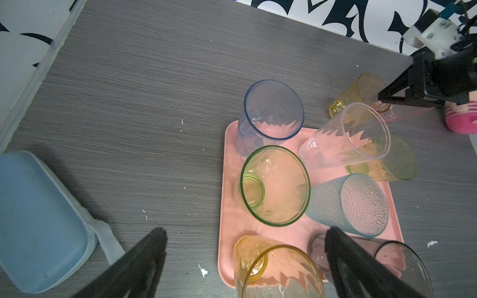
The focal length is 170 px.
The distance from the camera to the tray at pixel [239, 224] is 29.4 cm.
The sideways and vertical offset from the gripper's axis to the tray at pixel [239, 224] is 0.7 cm left and 16.4 cm down.
